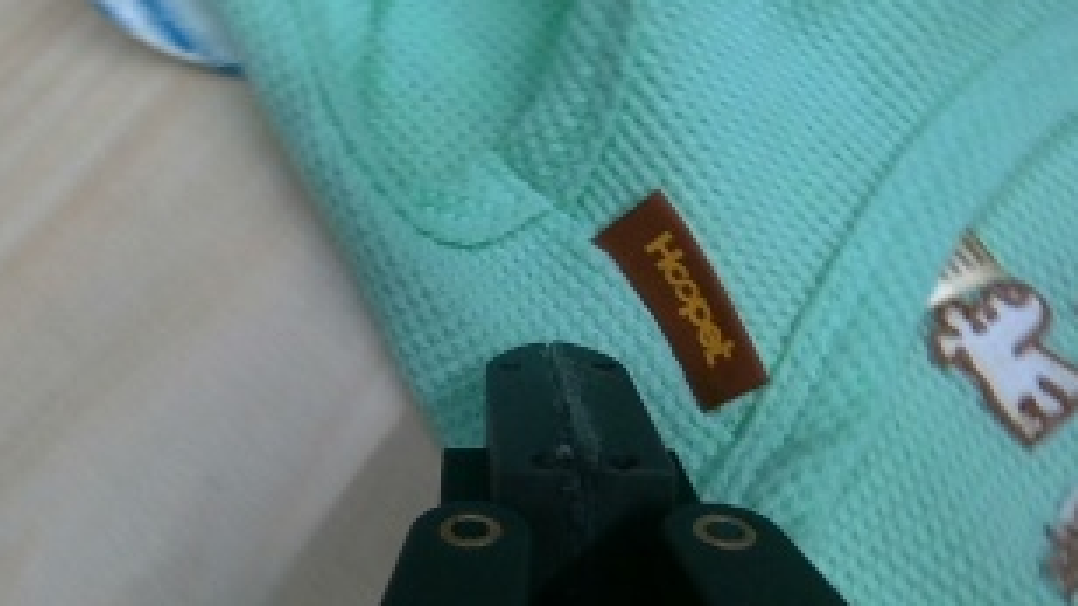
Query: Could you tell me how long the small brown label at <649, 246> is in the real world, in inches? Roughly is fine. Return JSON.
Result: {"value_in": 1}
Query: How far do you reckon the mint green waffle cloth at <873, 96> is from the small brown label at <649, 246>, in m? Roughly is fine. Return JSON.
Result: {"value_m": 0.05}
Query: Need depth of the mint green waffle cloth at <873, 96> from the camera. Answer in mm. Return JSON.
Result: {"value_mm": 116}
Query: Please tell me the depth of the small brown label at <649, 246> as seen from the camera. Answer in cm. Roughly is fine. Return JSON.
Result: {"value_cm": 10}
